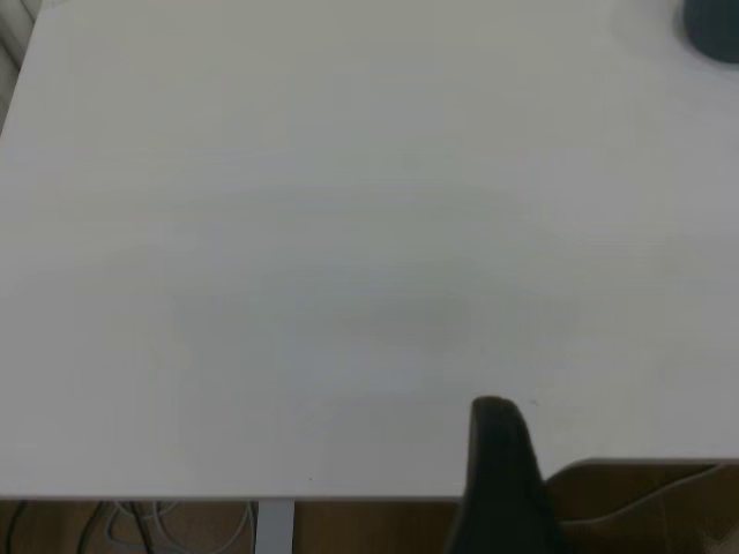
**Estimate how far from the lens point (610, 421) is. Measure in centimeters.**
I'd say 47.8 centimeters.

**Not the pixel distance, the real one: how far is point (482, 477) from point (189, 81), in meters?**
Best guess: 0.578 meters.

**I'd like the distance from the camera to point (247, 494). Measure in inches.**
18.5 inches or so.

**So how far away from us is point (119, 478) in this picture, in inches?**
Roughly 18.7 inches.

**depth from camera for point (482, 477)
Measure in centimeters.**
Somewhere near 10.0 centimeters.

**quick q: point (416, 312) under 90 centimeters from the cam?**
yes

